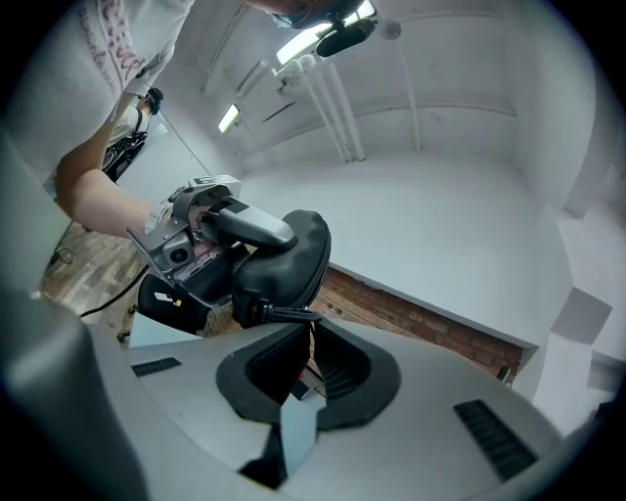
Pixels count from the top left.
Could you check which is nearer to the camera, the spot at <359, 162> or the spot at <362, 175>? The spot at <362, 175>
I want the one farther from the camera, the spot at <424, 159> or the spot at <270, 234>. The spot at <424, 159>
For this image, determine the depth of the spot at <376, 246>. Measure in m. ~0.94 meters
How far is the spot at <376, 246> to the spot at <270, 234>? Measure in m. ~0.93 meters
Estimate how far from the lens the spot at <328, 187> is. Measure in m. ~1.67 meters
